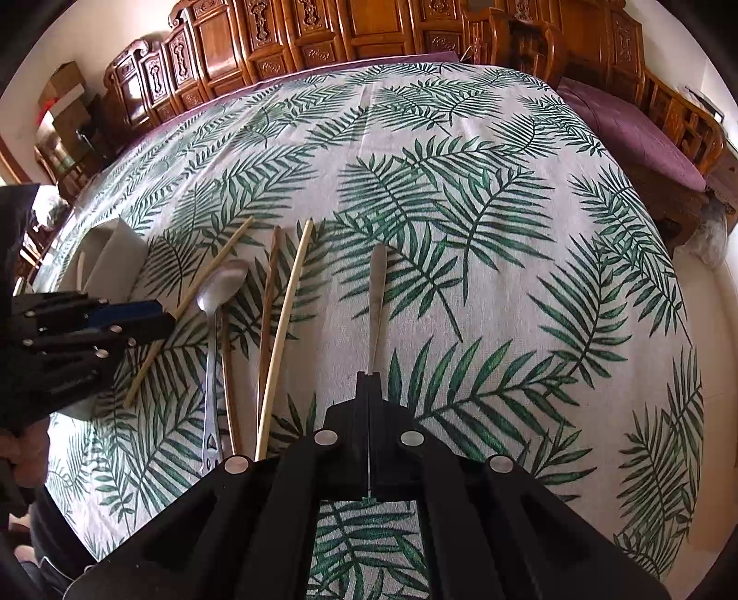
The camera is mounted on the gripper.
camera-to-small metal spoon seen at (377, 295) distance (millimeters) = 167
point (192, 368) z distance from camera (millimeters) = 165
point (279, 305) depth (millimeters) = 175
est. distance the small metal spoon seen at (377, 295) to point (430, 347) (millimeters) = 44
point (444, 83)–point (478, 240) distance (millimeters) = 325
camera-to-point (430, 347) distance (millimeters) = 148
